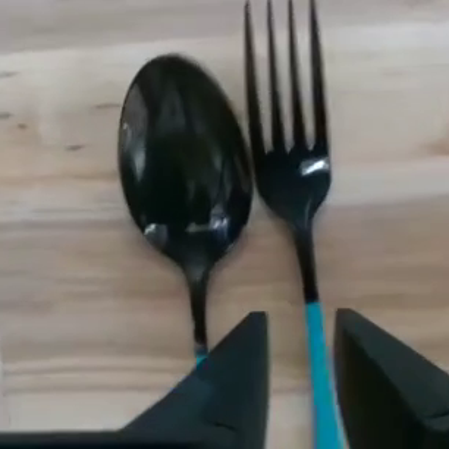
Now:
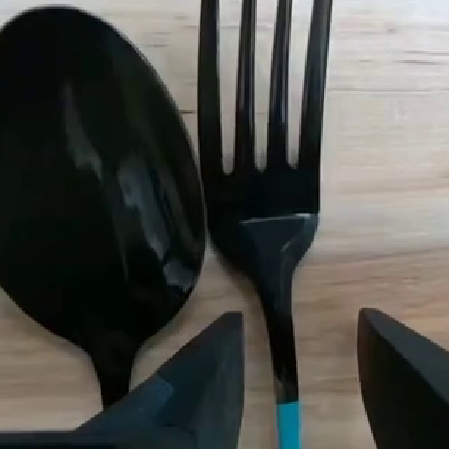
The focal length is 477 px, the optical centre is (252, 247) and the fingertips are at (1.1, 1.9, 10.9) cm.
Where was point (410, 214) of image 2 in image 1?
[399, 176]
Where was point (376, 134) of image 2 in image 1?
[371, 122]
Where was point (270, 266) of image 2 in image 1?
[298, 212]
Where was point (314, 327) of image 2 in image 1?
[331, 257]
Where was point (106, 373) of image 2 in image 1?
[193, 282]
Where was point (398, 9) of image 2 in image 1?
[381, 41]
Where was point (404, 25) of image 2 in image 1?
[385, 50]
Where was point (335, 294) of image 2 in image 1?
[345, 233]
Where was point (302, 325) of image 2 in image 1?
[321, 256]
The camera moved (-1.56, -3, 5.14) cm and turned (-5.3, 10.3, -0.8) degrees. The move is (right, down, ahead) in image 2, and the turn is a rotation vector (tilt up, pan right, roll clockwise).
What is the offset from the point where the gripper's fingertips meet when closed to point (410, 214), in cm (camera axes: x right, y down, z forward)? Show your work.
In image 1: (399, 176)
Lens distortion: small
With the camera's turn undone = (399, 176) rotated by (5.3, -10.3, 0.8) degrees = (312, 135)
Parallax in x = 312 - 410 = -98 px
Pixels from centre = 312 - 252 = 60 px
Depth = (focal length * move right - pixels from centre * move ahead) / parallax = (477 * (-1.56) - 60 * 5.14) / (-98) = (-744.12 - 308.4) / (-98) = -1052.52 / (-98) = 10.7 cm
Right of the camera = (x - centre x) * depth / focal length = (410 - 252) * 10.7 / 477 = 3.5 cm
Down from the camera = (y - centre y) * depth / focal length = (214 - 247) * 10.7 / 477 = -0.7 cm
Offset = (right, down, depth) - fingertips = (3.5, -0.7, 10.7) - (1.1, 1.9, 10.9) = (2.4, -2.6, -0.2) cm
Between the fingers? no
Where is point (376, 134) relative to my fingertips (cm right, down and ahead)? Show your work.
In image 1: (371, 122)
Lens distortion: small
With the camera's turn undone = (371, 122) rotated by (5.3, -10.3, 0.8) degrees = (287, 79)
Parallax in x = 287 - 376 = -89 px
Pixels from centre = 287 - 252 = 35 px
Depth = (focal length * move right - pixels from centre * move ahead) / parallax = (477 * (-1.56) - 35 * 5.14) / (-89) = (-744.12 - 179.9) / (-89) = -924.02 / (-89) = 10.4 cm
Right of the camera = (x - centre x) * depth / focal length = (376 - 252) * 10.4 / 477 = 2.7 cm
Down from the camera = (y - centre y) * depth / focal length = (134 - 247) * 10.4 / 477 = -2.5 cm
Offset = (right, down, depth) - fingertips = (2.7, -2.5, 10.4) - (1.1, 1.9, 10.9) = (1.6, -4.4, -0.5) cm
Between the fingers? no
